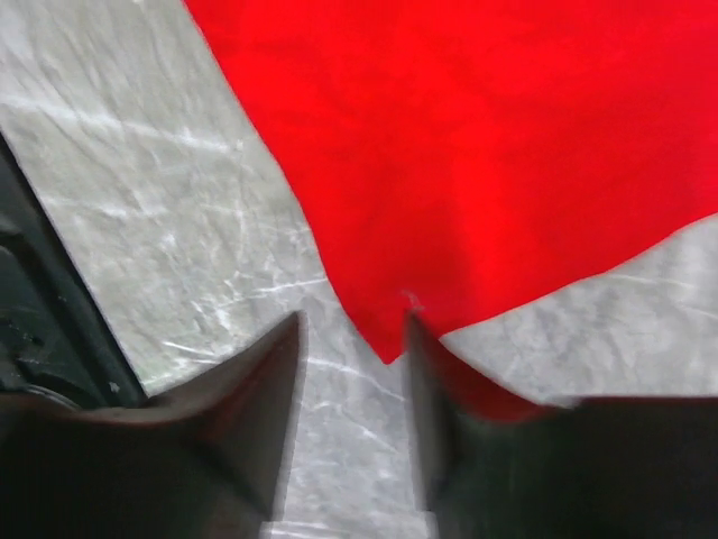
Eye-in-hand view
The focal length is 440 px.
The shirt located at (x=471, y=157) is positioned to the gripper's right.
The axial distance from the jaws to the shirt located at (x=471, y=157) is 4.5 cm.
